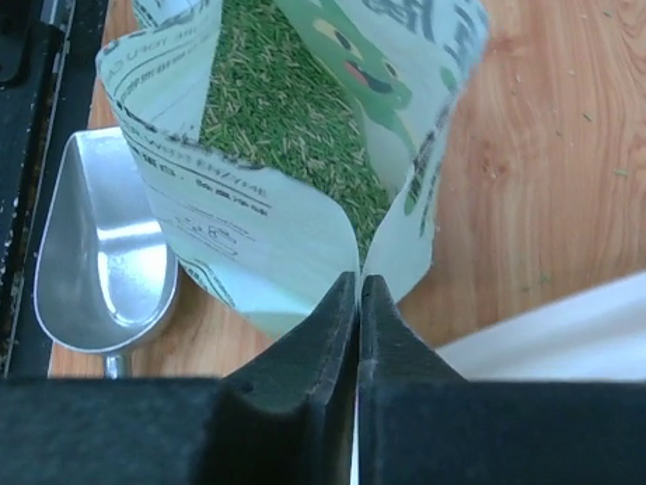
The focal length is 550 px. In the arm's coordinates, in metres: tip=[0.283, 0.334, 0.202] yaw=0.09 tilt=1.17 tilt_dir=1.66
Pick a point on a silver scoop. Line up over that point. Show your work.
Silver scoop: pixel (107, 268)
Going straight down, the gripper lands at: (369, 342)
Offset right in the image ≈ -0.161 m
Offset up in the image ≈ 0.043 m
Image right, in the arm's axes = (cos(yaw), sin(yaw)) = (cos(0.09), sin(0.09)) = (0.996, 0.090)
Image up, in the arm's axes = (-sin(yaw), cos(yaw)) = (-0.090, 0.996)
Move = offset right · image right + offset up · image up = -0.161 · (0.996, 0.090) + 0.043 · (-0.090, 0.996) = (-0.164, 0.028) m
Target = tip + move = (0.283, 0.334) + (-0.164, 0.028) = (0.119, 0.362) m
Length of the move = √((-0.164)² + 0.028²) = 0.166 m
Lined up before moving (within 0.02 m)? 0.166 ≥ 0.02, so no
